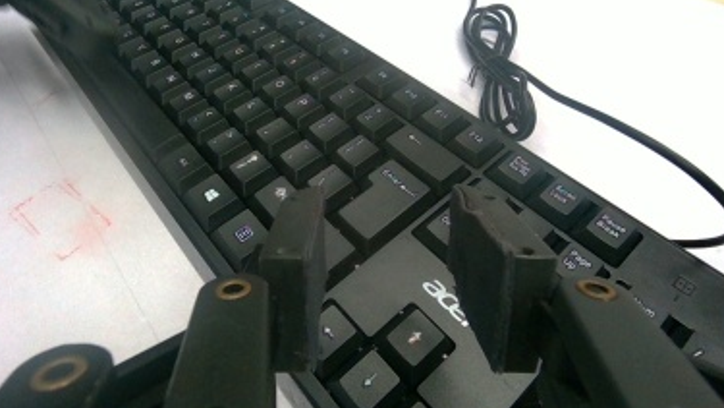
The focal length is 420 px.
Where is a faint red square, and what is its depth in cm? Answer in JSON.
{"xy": [58, 219], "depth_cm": 18.3}
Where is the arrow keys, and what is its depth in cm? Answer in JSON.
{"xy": [390, 347], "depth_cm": 12.7}
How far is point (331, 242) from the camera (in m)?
0.149
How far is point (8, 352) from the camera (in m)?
0.147
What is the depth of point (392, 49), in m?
0.258
